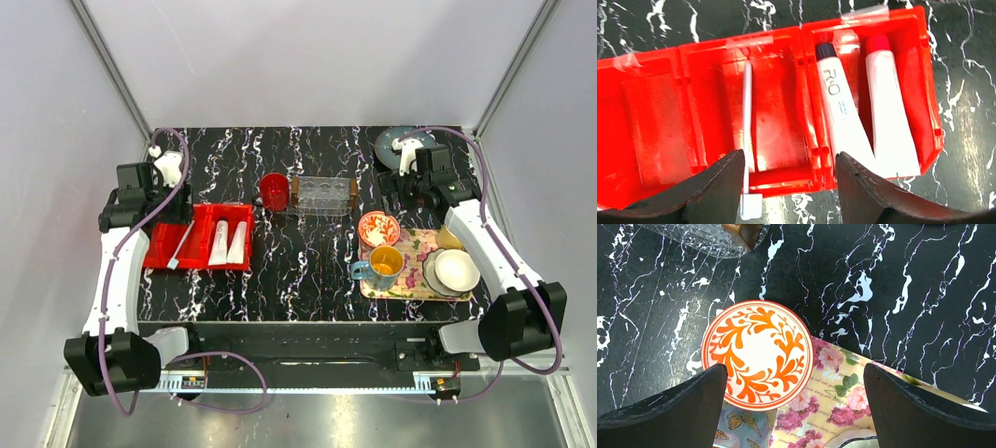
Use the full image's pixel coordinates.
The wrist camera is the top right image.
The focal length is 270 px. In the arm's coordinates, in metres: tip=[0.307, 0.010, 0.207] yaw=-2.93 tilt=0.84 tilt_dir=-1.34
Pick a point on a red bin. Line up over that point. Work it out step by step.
Red bin: pixel (646, 126)
Going straight down, the gripper lands at: (793, 132)
Gap right in the image: about -0.188 m
Gap up in the image: about 0.005 m
Image right, in the arm's axes = (cos(yaw), sin(yaw)) = (cos(-2.93), sin(-2.93)) = (-0.978, -0.210)
Image up, in the arm's axes = (-sin(yaw), cos(yaw)) = (0.210, -0.978)
Move = gap right * image right + gap up * image up = -0.188 * (-0.978, -0.210) + 0.005 * (0.210, -0.978) = (0.185, 0.035) m
Target = tip + move = (0.307, 0.010) + (0.185, 0.035) = (0.492, 0.045) m
Length of the move = sqrt(0.185^2 + 0.035^2) = 0.188 m
Lined up to begin with (within 0.02 m)? 0.188 >= 0.02, so no
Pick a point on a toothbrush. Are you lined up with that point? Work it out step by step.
Toothbrush: pixel (746, 109)
Going straight down, the gripper lands at: (793, 132)
Gap right in the image: about -0.055 m
Gap up in the image: about 0.028 m
Image right, in the arm's axes = (cos(yaw), sin(yaw)) = (cos(-2.93), sin(-2.93)) = (-0.978, -0.210)
Image up, in the arm's axes = (-sin(yaw), cos(yaw)) = (0.210, -0.978)
Move = gap right * image right + gap up * image up = -0.055 * (-0.978, -0.210) + 0.028 * (0.210, -0.978) = (0.060, -0.016) m
Target = tip + move = (0.307, 0.010) + (0.060, -0.016) = (0.367, -0.006) m
Length of the move = sqrt(0.060^2 + (-0.016)^2) = 0.062 m
Lined up (within 0.02 m)? 0.062 >= 0.02, so no
